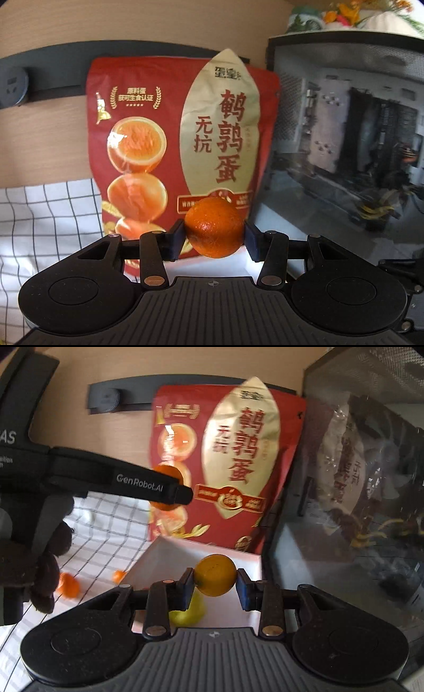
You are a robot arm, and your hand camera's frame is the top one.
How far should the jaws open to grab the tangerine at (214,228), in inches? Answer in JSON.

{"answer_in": 1.6}

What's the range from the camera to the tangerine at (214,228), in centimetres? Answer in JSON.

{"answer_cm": 12.6}

